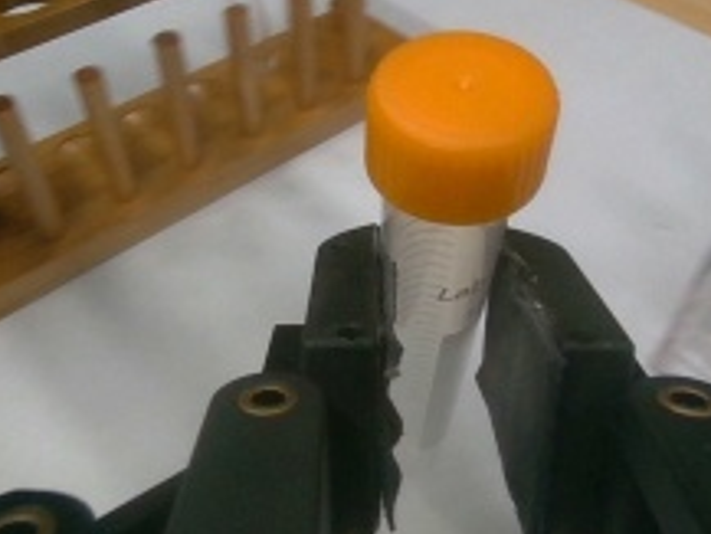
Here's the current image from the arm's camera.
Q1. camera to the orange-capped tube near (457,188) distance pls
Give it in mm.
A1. 63 mm.

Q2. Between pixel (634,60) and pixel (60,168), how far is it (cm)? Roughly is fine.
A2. 29 cm.

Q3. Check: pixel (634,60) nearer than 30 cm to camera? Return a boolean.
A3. False

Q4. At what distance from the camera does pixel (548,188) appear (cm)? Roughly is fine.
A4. 31 cm.

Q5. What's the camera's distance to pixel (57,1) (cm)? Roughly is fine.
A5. 24 cm.

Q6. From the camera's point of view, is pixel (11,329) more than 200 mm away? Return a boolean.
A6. True

